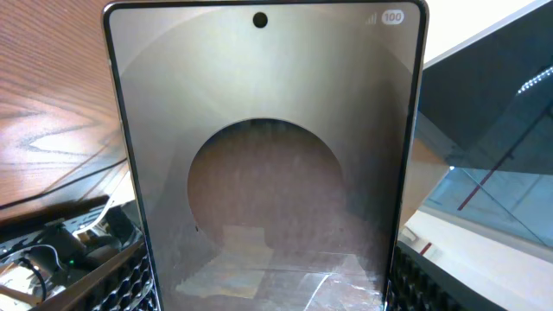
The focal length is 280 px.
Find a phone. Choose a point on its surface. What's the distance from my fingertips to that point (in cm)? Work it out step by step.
Where the fingertips would meet: at (275, 255), depth ≈ 9.5 cm
Phone: at (268, 85), depth ≈ 7.4 cm
Ahead = object depth − fingertip depth = 7.4 − 9.5 = -2.1 cm
Right of the fingertips ≈ -0.2 cm
Down from the fingertips ≈ -5.2 cm
Straight-line distance = √(ahead² + right² + down²) = √((-2.1)² + (-0.2)² + (-5.2)²) = 5.6 cm
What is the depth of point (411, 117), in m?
0.07
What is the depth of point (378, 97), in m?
0.07
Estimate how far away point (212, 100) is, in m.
0.07
